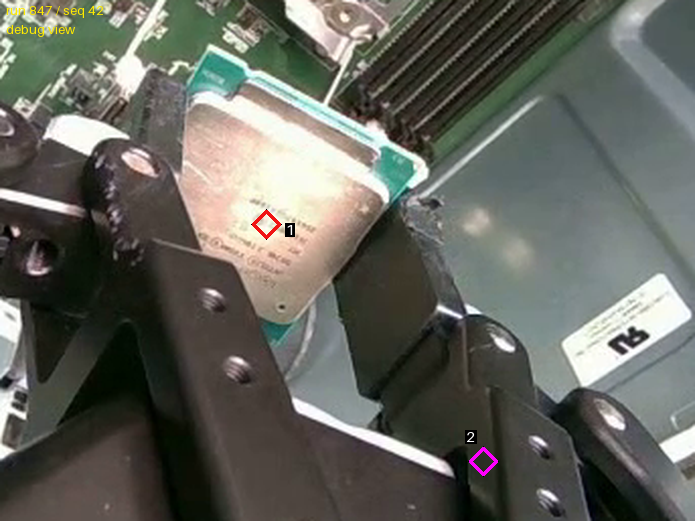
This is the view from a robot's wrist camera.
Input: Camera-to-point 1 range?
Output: around 15.1 centimetres
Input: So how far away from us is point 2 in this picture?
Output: around 9.6 centimetres
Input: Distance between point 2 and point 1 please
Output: around 7.0 centimetres
